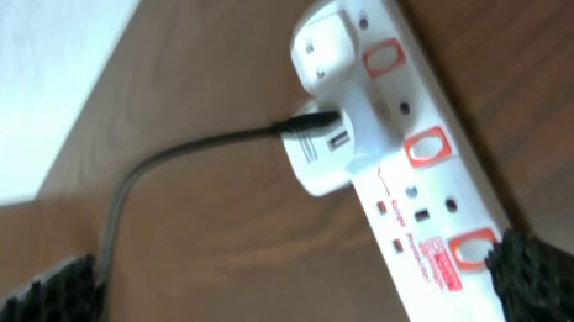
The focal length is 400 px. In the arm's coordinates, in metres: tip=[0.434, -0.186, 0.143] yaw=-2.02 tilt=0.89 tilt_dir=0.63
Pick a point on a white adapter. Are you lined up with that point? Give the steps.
White adapter: at (398, 151)
Spot straight below the gripper: (509, 189)
Gap right in the image ~ -0.038 m
Gap up in the image ~ 0.018 m
Image right, in the arm's axes = (cos(yaw), sin(yaw)) = (cos(-2.02), sin(-2.02)) = (-0.434, -0.901)
Image up, in the arm's axes = (-sin(yaw), cos(yaw)) = (0.901, -0.434)
Move = gap right * image right + gap up * image up = -0.038 * (-0.434, -0.901) + 0.018 * (0.901, -0.434) = (0.033, 0.026) m
Target = tip + move = (0.434, -0.186) + (0.033, 0.026) = (0.467, -0.160) m
Distance to move = sqrt(0.033**2 + 0.026**2) = 0.042 m
Lined up (within 0.02 m)? 0.042 >= 0.02, so no
